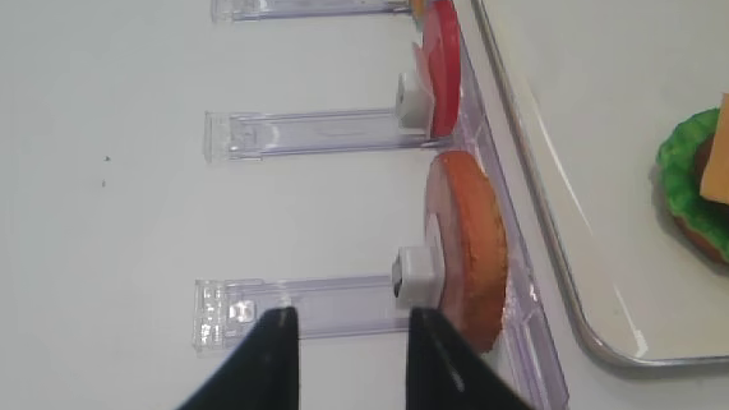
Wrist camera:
In gripper-forward terms, how far away is the white tray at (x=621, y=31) from the tips in metres? Answer in a sentence.
The approach-axis offset between the TCP and the white tray is 0.380 m.
In gripper-forward terms, how far away is the cheese from the tips in metres? Answer in a sentence.
The approach-axis offset between the TCP and the cheese is 0.205 m.
If I wanted my jaws lined up with the cheese, how far would I slide sideways in metres? Answer in a sentence.
Taken left-right from the claw, the cheese is located 0.200 m right.
